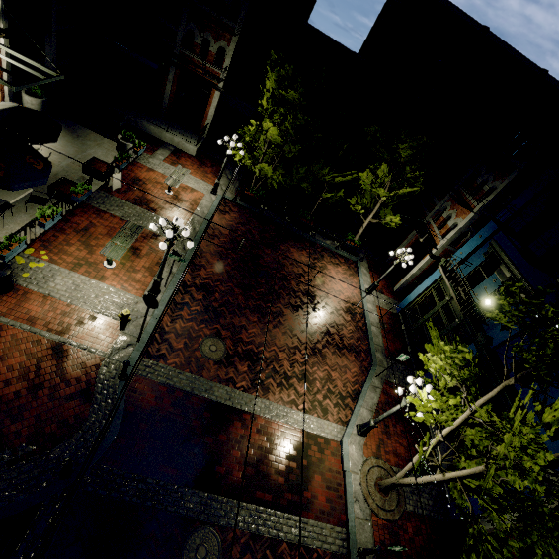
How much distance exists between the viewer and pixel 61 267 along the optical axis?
11.0 m

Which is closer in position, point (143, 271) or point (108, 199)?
point (143, 271)

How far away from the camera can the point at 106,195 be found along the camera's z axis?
47.4 feet

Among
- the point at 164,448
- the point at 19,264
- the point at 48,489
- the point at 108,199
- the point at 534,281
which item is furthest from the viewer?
the point at 108,199

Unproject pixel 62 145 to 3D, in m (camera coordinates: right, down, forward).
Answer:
(-10.72, -6.63, 15.40)

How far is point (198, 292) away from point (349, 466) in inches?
336

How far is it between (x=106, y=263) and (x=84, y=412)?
554 centimetres

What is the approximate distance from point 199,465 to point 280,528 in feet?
9.29

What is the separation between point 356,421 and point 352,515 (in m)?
3.11

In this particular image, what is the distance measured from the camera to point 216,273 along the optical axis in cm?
1451

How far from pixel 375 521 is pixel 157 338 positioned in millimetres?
9231

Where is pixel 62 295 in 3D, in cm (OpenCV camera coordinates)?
(-714, 52, 1035)

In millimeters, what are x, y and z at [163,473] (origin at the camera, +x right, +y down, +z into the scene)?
(-3105, 5173, 8505)

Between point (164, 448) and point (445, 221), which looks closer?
point (164, 448)

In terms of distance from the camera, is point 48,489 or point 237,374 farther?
point 237,374

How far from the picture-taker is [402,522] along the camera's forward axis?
10.5 meters

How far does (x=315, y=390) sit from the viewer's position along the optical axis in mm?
12599

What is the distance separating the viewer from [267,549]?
8.45 meters

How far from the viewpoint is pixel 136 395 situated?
9.49 metres

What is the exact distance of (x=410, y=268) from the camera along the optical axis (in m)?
20.7

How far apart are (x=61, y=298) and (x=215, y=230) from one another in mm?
8029

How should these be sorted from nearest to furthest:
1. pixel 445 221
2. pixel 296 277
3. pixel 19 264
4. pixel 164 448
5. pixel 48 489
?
pixel 48 489 → pixel 164 448 → pixel 19 264 → pixel 296 277 → pixel 445 221

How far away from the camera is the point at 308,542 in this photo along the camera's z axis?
8987mm
